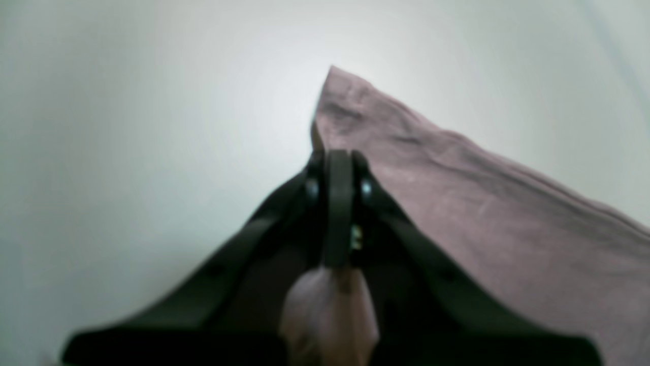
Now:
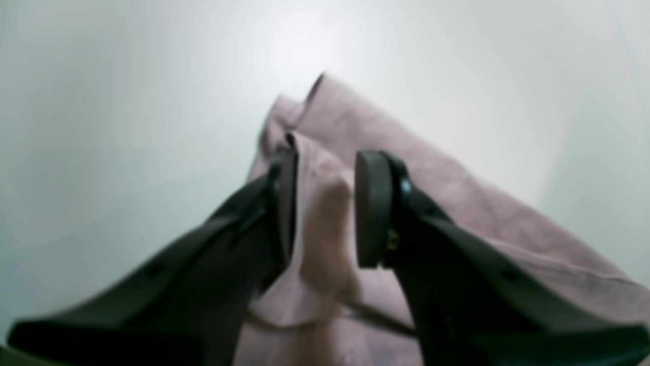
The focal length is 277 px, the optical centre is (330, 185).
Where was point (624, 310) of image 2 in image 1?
out of view
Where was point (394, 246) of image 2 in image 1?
on the gripper
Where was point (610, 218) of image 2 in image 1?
out of view
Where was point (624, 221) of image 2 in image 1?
out of view
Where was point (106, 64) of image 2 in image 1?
out of view
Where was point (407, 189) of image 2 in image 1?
on the gripper
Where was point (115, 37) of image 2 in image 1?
out of view
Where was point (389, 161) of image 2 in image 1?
on the gripper
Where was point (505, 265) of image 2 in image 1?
on the gripper
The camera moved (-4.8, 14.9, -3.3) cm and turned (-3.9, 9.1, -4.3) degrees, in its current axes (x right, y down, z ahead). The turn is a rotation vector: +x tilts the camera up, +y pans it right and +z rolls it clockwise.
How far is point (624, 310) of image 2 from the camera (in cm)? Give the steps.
In image 1: out of view, so can't triangulate
Estimated depth: about 19.3 cm
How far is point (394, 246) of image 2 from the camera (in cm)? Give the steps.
In image 1: it moves with the camera, so can't triangulate
Estimated depth: about 9.3 cm
